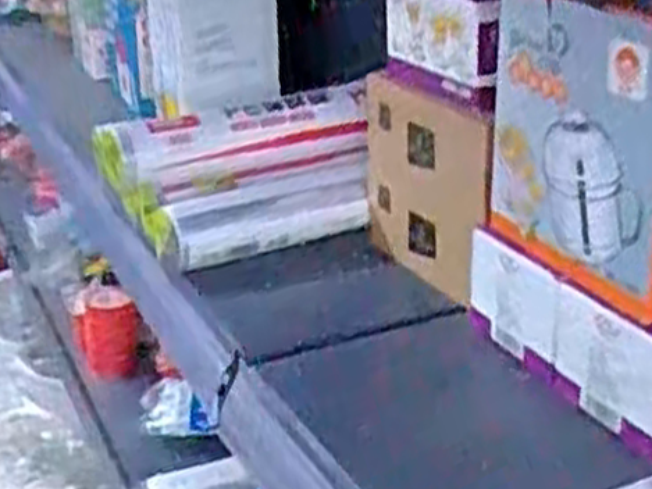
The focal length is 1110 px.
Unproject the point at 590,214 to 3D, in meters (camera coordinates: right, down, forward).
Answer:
(0.157, -0.018, 0.660)

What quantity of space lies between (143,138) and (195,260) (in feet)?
0.37

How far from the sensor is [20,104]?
80.23 inches

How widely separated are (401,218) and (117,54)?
0.74 metres

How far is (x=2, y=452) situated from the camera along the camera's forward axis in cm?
175.5

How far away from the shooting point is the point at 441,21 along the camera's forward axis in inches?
34.71

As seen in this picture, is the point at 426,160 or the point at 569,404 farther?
the point at 426,160

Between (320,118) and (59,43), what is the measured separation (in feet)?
2.97

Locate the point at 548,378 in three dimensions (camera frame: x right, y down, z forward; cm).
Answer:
(14.4, 8.7, 72.2)

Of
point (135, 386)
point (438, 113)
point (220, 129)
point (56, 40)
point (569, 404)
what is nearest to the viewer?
point (569, 404)

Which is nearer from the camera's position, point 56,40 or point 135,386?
point 135,386

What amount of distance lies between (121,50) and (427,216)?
30.24 inches

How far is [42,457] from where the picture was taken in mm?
1699

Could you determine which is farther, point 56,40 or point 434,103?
point 56,40

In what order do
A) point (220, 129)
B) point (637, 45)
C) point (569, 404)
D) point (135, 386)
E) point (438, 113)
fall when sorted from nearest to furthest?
point (637, 45) < point (569, 404) < point (438, 113) < point (220, 129) < point (135, 386)

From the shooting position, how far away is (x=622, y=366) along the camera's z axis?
2.152ft

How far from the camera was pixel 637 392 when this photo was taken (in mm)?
648

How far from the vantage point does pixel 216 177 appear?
3.161 ft

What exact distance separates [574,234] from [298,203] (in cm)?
33.4

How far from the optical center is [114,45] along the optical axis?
1.50 metres

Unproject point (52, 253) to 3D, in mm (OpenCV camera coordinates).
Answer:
(-491, 16, 1995)

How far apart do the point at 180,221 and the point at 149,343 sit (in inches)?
20.24

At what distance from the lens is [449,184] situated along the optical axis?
2.815 ft
